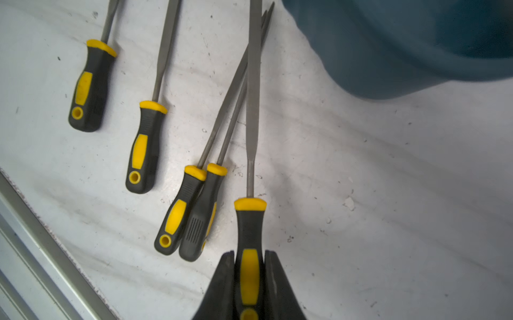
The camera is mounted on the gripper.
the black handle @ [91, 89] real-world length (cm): 6
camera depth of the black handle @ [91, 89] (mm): 127
